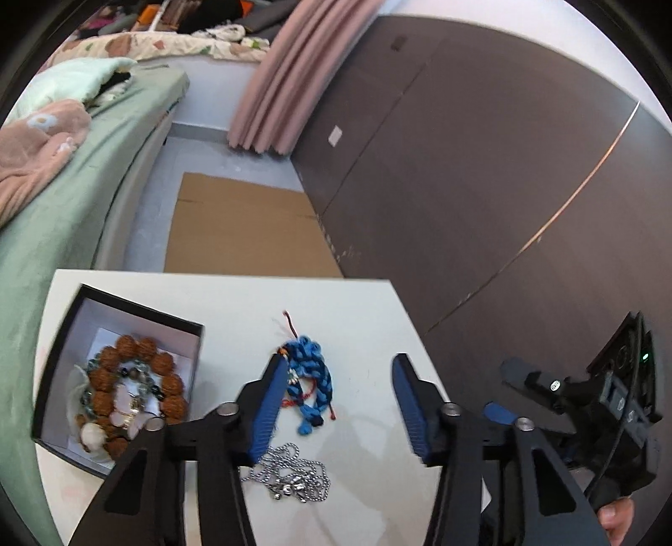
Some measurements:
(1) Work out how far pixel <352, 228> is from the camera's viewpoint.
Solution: Roughly 39.8 inches.
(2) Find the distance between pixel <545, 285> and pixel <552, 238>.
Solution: 4.3 inches
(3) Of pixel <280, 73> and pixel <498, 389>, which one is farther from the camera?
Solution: Looks like pixel <280, 73>.
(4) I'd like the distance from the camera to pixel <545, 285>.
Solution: I'd say 17.5 inches.
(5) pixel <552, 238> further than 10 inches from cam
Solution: yep
